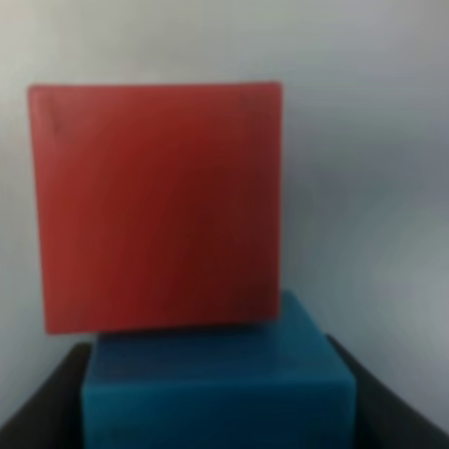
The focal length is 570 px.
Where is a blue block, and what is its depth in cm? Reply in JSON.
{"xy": [262, 385], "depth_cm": 9.0}
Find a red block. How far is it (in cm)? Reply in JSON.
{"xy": [157, 177], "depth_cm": 9.6}
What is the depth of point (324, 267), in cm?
14.2
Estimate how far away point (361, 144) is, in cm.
13.9
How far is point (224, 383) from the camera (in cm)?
9.0
